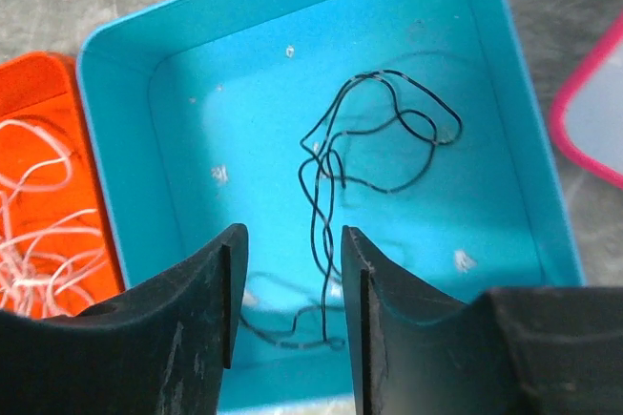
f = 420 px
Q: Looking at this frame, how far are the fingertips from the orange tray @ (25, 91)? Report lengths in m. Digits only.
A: 0.190
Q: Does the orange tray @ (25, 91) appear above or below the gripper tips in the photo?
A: above
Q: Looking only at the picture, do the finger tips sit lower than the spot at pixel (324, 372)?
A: no
